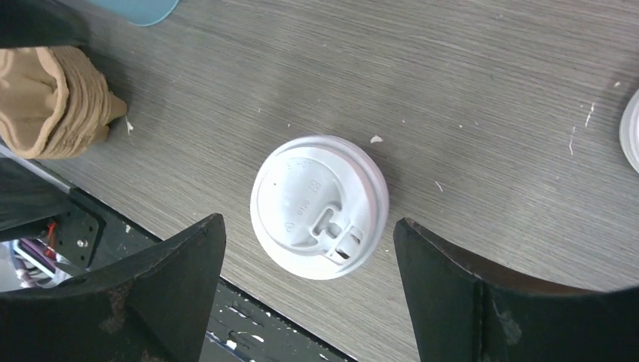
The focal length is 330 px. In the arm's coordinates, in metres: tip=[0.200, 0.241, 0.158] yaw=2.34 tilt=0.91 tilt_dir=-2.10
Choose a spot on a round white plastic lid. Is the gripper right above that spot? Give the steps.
Round white plastic lid: at (320, 190)
Where the gripper would land: (334, 215)
Error right in the picture ≈ -0.007 m
Error up in the picture ≈ 0.014 m
Picture right, in the arm's axes = (cos(yaw), sin(yaw)) = (cos(2.34), sin(2.34)) = (-0.696, 0.718)
Picture up, in the arm's axes = (-sin(yaw), cos(yaw)) = (-0.718, -0.696)
Move = error right × picture right + error up × picture up = -0.007 × (-0.696, 0.718) + 0.014 × (-0.718, -0.696) = (-0.005, -0.015) m
New position = tip + move = (0.200, 0.241) + (-0.005, -0.015) = (0.195, 0.226) m
Distance to move = √((-0.005)² + (-0.015)²) = 0.016 m
Lined up (within 0.02 m)? 0.016 < 0.02, so yes
